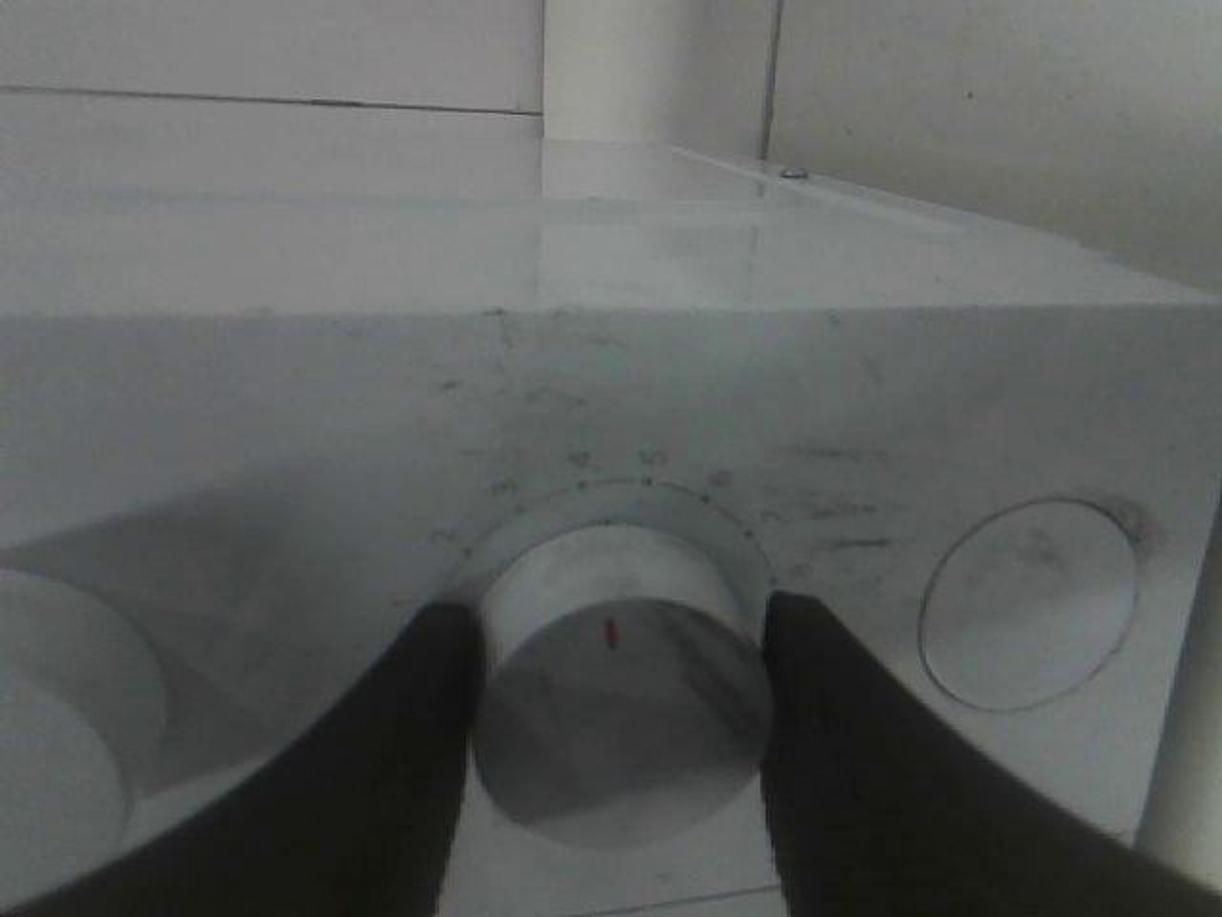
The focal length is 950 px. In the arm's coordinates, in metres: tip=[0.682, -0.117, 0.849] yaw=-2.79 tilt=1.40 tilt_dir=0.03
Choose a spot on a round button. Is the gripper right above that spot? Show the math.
Round button: at (1032, 600)
Spot straight below the gripper: (611, 669)
Error right in the picture ≈ -0.007 m, after correcting for the viewing angle (in raw pixels, the point is right of the landing spot)
Error up in the picture ≈ 0.005 m
Picture right, in the arm's axes = (cos(yaw), sin(yaw)) = (cos(-2.79), sin(-2.79)) = (-0.939, -0.344)
Picture up, in the arm's axes = (-sin(yaw), cos(yaw)) = (0.344, -0.939)
Move = error right * picture right + error up * picture up = -0.007 * (-0.939, -0.344) + 0.005 * (0.344, -0.939) = (0.008, -0.002) m
New position = tip + move = (0.682, -0.117) + (0.008, -0.002) = (0.690, -0.119) m
Length of the move = sqrt(0.008^2 + (-0.002)^2) = 0.008 m
Lined up (within 0.02 m)? 0.008 < 0.02, so yes
